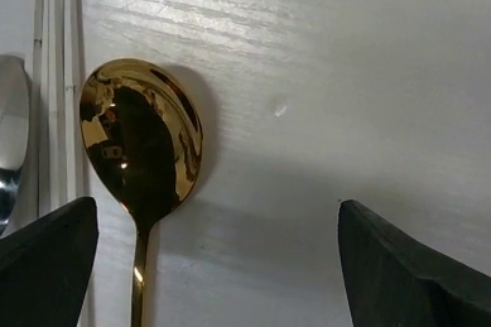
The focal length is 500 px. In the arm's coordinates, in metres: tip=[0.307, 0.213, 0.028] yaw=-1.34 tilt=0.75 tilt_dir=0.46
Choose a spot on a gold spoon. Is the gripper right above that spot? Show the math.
Gold spoon: pixel (140, 125)
Where the gripper would land: (226, 199)
Gap right in the image ~ -0.020 m
Gap up in the image ~ 0.026 m
Image right, in the arm's axes = (cos(yaw), sin(yaw)) = (cos(-1.34), sin(-1.34)) = (0.229, -0.973)
Image up, in the arm's axes = (-sin(yaw), cos(yaw)) = (0.973, 0.229)
Move = gap right * image right + gap up * image up = -0.020 * (0.229, -0.973) + 0.026 * (0.973, 0.229) = (0.021, 0.025) m
Target = tip + move = (0.307, 0.213) + (0.021, 0.025) = (0.328, 0.238) m
Length of the move = sqrt(0.021**2 + 0.025**2) = 0.033 m
Lined up (within 0.02 m)? 0.033 >= 0.02, so no
